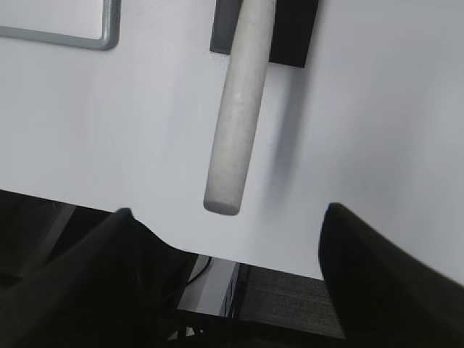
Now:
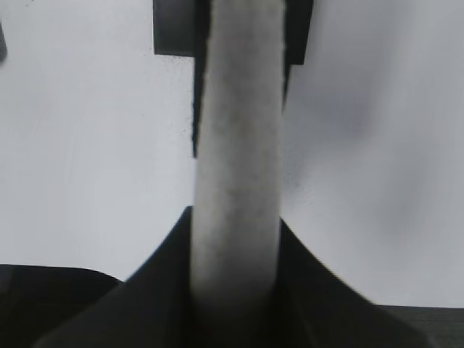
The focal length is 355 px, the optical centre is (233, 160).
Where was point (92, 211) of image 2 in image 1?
[142, 169]
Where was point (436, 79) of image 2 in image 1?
[392, 86]
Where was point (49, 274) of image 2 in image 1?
[99, 220]
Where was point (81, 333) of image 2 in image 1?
on the gripper
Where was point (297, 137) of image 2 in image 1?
[296, 122]
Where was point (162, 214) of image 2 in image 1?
[192, 177]
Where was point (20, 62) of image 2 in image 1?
[121, 53]
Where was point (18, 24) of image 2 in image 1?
[126, 29]
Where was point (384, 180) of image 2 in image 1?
[360, 163]
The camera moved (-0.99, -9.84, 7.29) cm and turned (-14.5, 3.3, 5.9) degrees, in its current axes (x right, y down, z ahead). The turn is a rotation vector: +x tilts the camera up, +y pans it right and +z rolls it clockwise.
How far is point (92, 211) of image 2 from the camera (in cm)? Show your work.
In image 1: (142, 169)
Lens distortion: small
With the camera's turn undone = (142, 169) rotated by (14.5, -3.3, -5.9) degrees = (114, 88)
Disparity in y = 88 - 211 = -123 px
Pixels from centre = 88 - 160 = -72 px
Depth = (focal length * move down - pixels from centre * move ahead) / disparity = (355 * (-9.84) - (-72) * 7.29) / (-123) = (-3493.2 - (-524.88)) / (-123) = -2968.32 / (-123) = 24.1 cm
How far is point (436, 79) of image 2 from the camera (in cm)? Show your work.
In image 1: (392, 86)
Lens distortion: small
With the camera's turn undone = (392, 86) rotated by (14.5, -3.3, -5.9) degrees = (368, -29)
Disparity in y = -29 - 79 = -108 px
Pixels from centre = -29 - 160 = -189 px
Depth = (focal length * move down - pixels from centre * move ahead) / disparity = (355 * (-9.84) - (-189) * 7.29) / (-108) = (-3493.2 - (-1377.81)) / (-108) = -2115.39 / (-108) = 19.6 cm
